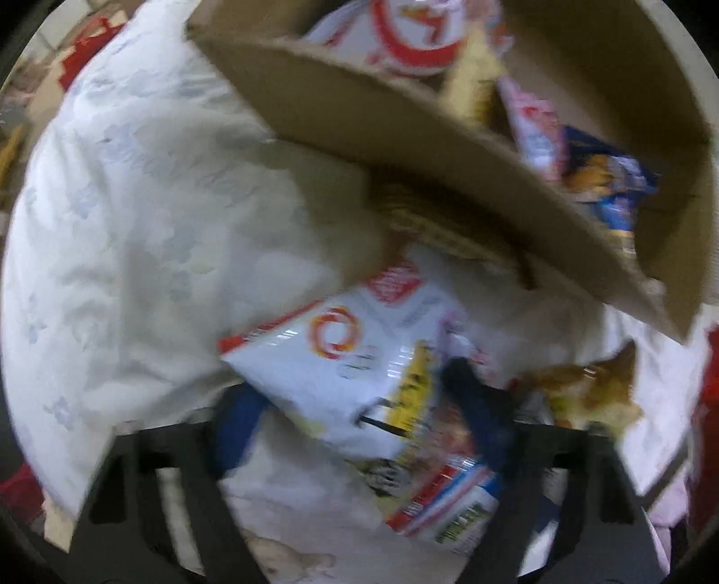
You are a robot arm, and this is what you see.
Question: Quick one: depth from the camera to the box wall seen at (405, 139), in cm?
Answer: Roughly 6 cm.

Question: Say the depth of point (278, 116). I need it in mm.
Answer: Depth: 75 mm.

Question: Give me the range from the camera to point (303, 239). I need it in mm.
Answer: Somewhere near 113 mm.

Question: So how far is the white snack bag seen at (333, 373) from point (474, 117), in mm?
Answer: I'd say 103 mm.

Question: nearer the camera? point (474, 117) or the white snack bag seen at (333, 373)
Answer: Point (474, 117) is closer to the camera.

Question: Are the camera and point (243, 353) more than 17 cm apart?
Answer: No

